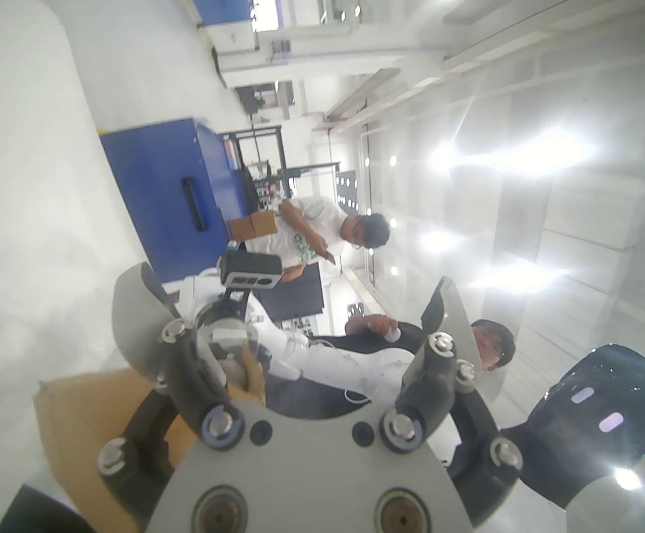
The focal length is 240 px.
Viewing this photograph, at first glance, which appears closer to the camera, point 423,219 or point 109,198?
point 109,198

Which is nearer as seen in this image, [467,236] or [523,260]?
[523,260]

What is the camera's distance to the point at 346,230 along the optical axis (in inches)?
49.95

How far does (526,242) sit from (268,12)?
21.558 feet

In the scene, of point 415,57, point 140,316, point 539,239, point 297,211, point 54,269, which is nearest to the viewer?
point 140,316

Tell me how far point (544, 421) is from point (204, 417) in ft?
1.853

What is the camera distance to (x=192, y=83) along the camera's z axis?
3.448 metres

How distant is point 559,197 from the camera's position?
135.95 inches

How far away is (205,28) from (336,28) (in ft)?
8.074

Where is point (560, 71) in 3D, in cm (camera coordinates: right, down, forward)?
(370.1, -291.6, 313.0)

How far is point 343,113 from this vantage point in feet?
23.450

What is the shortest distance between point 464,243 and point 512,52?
3396 mm

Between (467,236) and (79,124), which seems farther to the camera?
(467,236)

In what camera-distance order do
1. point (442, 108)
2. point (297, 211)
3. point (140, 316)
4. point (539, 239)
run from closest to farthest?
1. point (140, 316)
2. point (297, 211)
3. point (539, 239)
4. point (442, 108)

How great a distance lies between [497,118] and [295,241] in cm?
515.0

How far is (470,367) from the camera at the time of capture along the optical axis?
0.081 meters

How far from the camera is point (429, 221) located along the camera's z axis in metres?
5.835

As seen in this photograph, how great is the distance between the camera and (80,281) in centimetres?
37.5

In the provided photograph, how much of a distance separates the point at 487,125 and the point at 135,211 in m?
5.847

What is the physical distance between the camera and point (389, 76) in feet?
17.704

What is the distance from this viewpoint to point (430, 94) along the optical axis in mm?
5255

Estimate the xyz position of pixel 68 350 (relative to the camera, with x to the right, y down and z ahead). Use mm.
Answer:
(-357, 123, 328)

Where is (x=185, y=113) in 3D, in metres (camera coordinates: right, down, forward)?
(-1.682, -2.005, 3.073)
